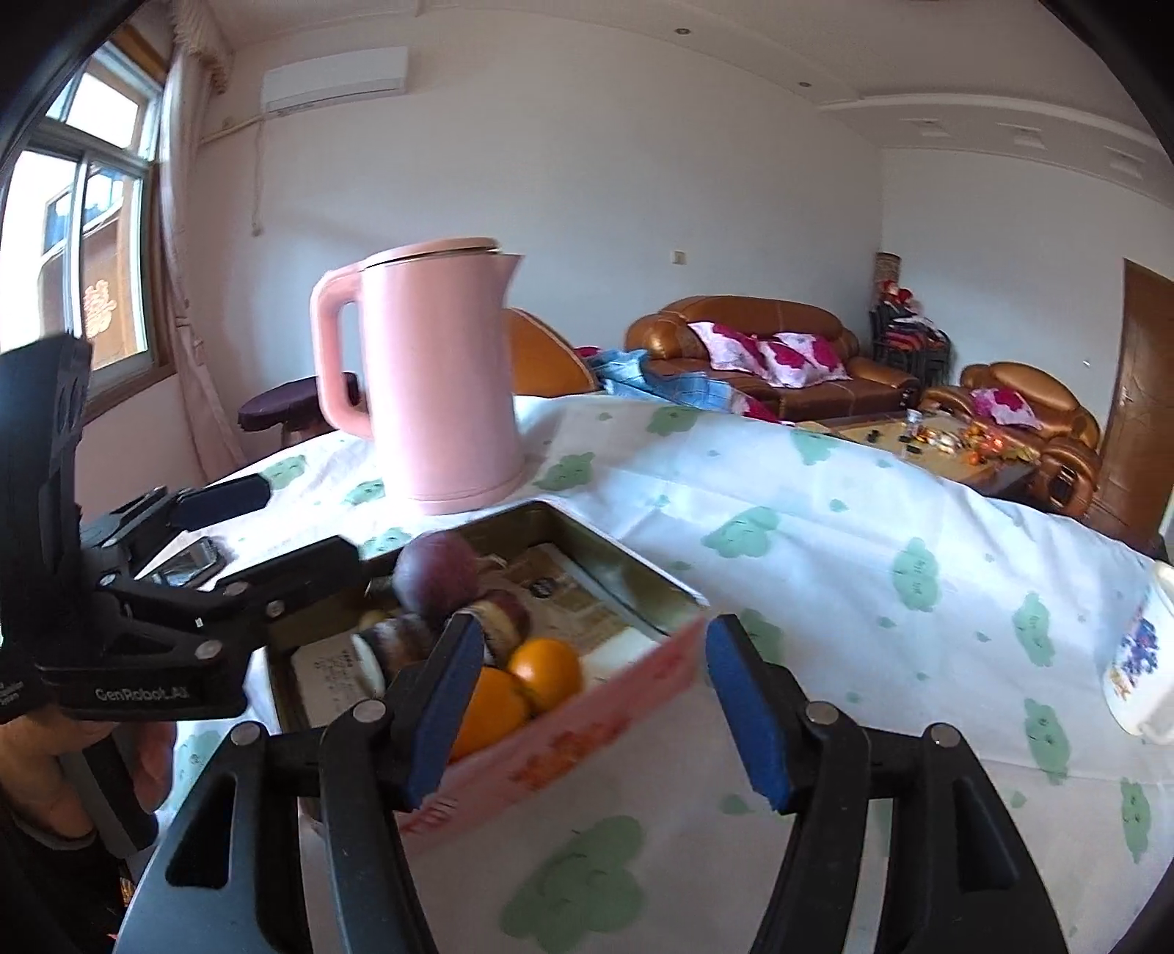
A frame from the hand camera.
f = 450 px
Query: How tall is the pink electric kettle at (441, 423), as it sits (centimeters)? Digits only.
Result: 21
